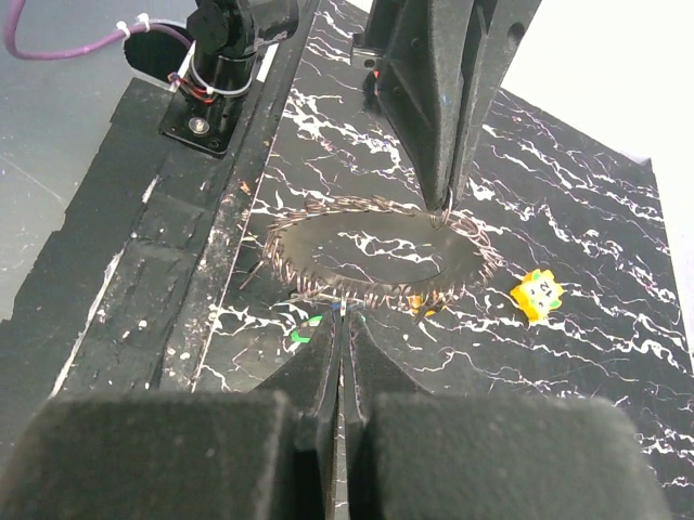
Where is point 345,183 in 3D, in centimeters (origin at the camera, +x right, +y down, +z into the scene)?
(-0.3, -9.5, 50.4)

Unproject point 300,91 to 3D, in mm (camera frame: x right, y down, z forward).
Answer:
(-58, -215, 527)

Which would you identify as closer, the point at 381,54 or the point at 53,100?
the point at 381,54

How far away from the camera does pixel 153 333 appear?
14.40 inches

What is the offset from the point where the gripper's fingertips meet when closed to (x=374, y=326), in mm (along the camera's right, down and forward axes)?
(30, 46, 301)

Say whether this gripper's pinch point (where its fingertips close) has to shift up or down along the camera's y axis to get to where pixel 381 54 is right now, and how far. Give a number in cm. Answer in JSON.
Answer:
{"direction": "up", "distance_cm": 13.1}

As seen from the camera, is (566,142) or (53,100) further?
(566,142)

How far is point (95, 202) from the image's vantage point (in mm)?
381

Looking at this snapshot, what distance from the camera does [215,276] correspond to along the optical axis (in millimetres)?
405

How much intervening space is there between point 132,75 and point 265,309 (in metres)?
0.284

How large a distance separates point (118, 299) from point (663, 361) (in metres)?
0.727

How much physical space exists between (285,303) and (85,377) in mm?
178

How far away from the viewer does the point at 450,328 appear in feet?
1.608

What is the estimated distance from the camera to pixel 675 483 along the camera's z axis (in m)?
0.548

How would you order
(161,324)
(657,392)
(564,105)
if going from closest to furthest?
(161,324), (657,392), (564,105)

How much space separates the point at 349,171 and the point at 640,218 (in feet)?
1.846

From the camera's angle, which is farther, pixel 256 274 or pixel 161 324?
pixel 256 274

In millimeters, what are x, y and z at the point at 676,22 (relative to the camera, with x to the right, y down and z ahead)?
(486, -359, 624)

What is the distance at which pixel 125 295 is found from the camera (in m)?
0.367

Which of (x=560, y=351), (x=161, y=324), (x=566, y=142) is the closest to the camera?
(x=161, y=324)

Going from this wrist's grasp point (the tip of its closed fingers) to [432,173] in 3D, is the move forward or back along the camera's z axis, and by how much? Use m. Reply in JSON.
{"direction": "forward", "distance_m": 0.051}

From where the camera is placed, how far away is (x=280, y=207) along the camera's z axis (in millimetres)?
457

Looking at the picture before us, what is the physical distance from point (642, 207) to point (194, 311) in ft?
2.553

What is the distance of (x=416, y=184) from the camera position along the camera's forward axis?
55.0 centimetres

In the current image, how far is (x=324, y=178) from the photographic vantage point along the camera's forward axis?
0.494m

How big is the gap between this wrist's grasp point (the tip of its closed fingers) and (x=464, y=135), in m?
0.105

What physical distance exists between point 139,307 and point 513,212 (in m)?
0.494
